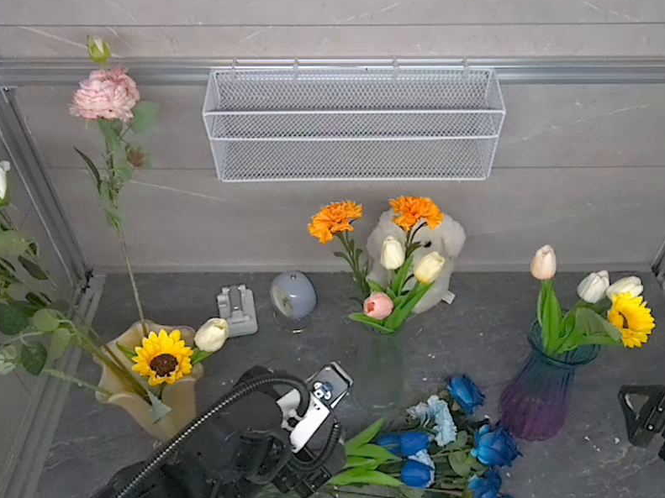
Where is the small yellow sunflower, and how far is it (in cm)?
(163, 359), 77.8 cm
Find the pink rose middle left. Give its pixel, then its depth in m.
(104, 94), 0.748 m
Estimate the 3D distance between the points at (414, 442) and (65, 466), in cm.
55.5
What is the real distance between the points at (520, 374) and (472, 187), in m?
0.384
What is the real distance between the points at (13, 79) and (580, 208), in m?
1.000
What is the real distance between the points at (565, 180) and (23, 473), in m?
1.041
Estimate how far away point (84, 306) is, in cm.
121.5
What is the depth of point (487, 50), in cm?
92.8
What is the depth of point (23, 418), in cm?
108.4
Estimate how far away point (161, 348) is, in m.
0.779
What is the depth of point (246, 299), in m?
1.169
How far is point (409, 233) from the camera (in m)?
0.863
